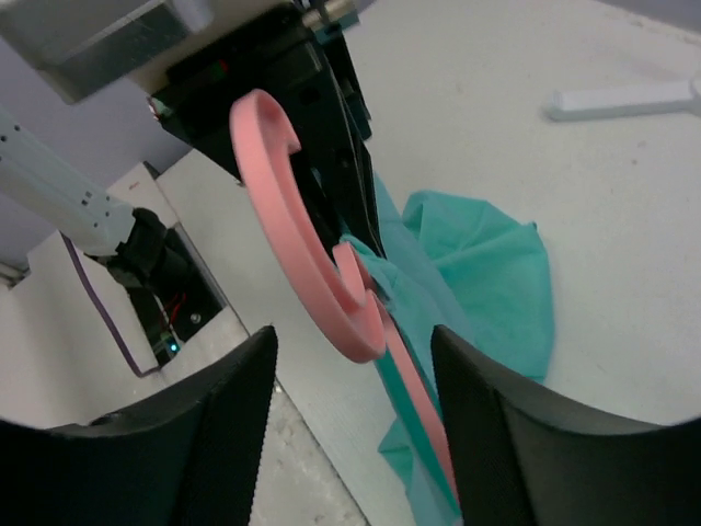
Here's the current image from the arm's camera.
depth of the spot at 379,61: 732 mm
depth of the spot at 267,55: 143 mm
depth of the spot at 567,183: 523 mm
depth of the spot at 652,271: 448 mm
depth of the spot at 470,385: 99 mm
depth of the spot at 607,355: 427 mm
